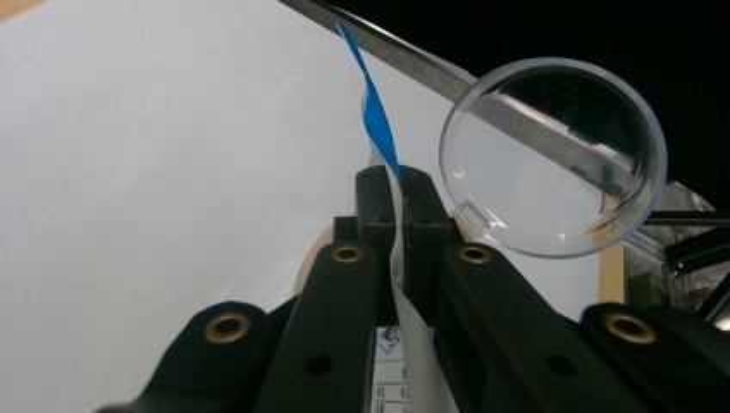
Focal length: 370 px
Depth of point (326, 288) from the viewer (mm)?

69 mm

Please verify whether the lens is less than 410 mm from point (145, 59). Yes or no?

yes

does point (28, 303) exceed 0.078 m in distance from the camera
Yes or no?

yes

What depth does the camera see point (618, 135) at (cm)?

13.4 cm

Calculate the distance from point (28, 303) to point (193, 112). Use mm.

156 mm

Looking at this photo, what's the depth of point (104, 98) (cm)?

26.3 cm

